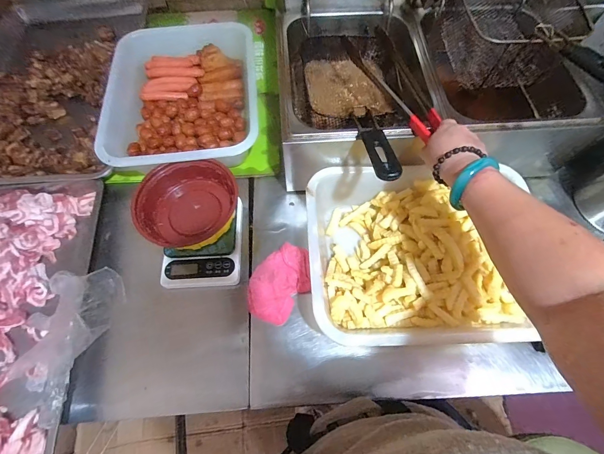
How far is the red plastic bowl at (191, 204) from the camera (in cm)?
56.5
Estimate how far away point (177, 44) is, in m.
0.615
